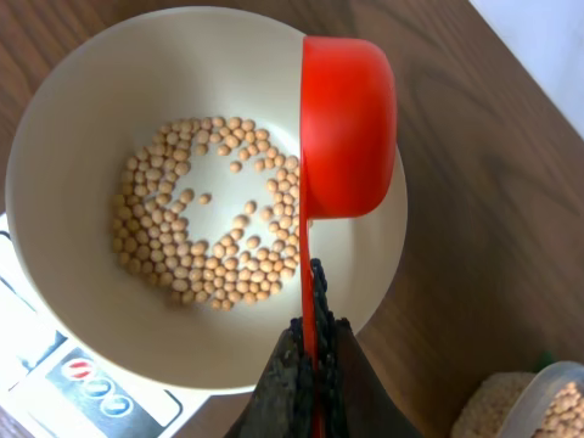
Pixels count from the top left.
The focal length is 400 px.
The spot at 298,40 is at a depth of 18.9 centimeters.
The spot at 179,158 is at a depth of 22.0 centimeters.
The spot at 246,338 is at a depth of 19.6 centimeters.
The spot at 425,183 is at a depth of 31.7 centimeters.
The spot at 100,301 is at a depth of 17.2 centimeters.
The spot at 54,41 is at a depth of 25.6 centimeters.
